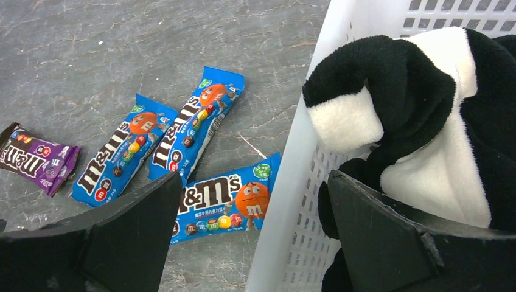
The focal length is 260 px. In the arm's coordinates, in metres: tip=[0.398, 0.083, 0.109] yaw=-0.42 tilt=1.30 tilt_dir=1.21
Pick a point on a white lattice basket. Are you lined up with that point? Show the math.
White lattice basket: at (303, 182)
Going straight down, the gripper lands at: (279, 207)
Gap right in the picture ≈ 0.028 m
Gap up in the picture ≈ -0.005 m, ignoring height (the point only appears above the landing spot because of the viewpoint)
Picture right, in the arm's axes = (cos(yaw), sin(yaw)) = (cos(-0.42), sin(-0.42)) = (0.913, -0.408)
Picture up, in the arm's axes = (-sin(yaw), cos(yaw)) = (0.408, 0.913)
Move = gap right · picture right + gap up · picture up = 0.028 · (0.913, -0.408) + (-0.005) · (0.408, 0.913) = (0.024, -0.016) m
Goal = tip + move = (0.398, 0.083) + (0.024, -0.016) = (0.422, 0.067) m
Length of the move = √(0.024² + (-0.016)²) = 0.029 m
Lined up (within 0.02 m)? 0.029 ≥ 0.02, so no
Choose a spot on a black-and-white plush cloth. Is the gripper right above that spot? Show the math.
Black-and-white plush cloth: at (420, 121)
Going straight down, the gripper lands at: (279, 207)
Gap right in the picture ≈ 0.096 m
Gap up in the picture ≈ 0.028 m
Picture right, in the arm's axes = (cos(yaw), sin(yaw)) = (cos(-0.42), sin(-0.42)) = (0.913, -0.408)
Picture up, in the arm's axes = (-sin(yaw), cos(yaw)) = (0.408, 0.913)
Move = gap right · picture right + gap up · picture up = 0.096 · (0.913, -0.408) + 0.028 · (0.408, 0.913) = (0.099, -0.014) m
Goal = tip + move = (0.398, 0.083) + (0.099, -0.014) = (0.497, 0.069) m
Length of the move = √(0.099² + (-0.014)²) = 0.100 m
Lined up (within 0.02 m)? 0.100 ≥ 0.02, so no
